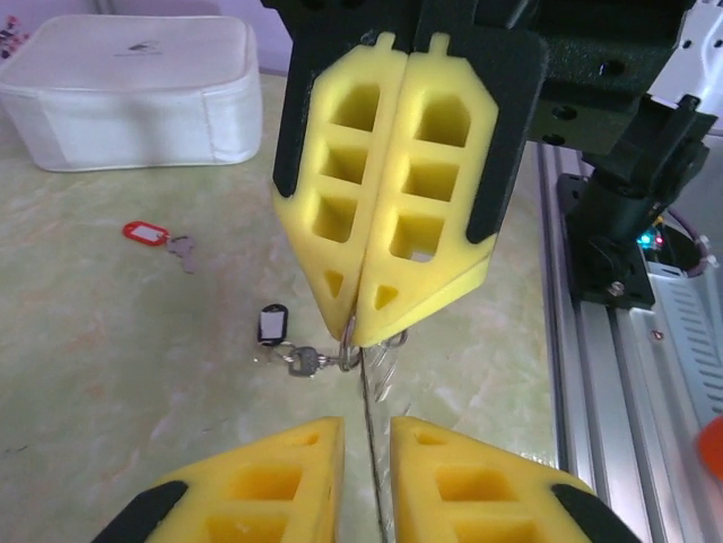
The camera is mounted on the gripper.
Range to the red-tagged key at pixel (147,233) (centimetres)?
41.9 cm.

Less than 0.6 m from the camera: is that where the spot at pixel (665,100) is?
Yes.

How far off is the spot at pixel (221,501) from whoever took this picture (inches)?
2.4 in.

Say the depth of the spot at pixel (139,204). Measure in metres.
0.452 m.

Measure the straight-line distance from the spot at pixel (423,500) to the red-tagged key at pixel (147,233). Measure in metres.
0.421 m.

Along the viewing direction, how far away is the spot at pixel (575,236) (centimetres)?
43.8 cm.

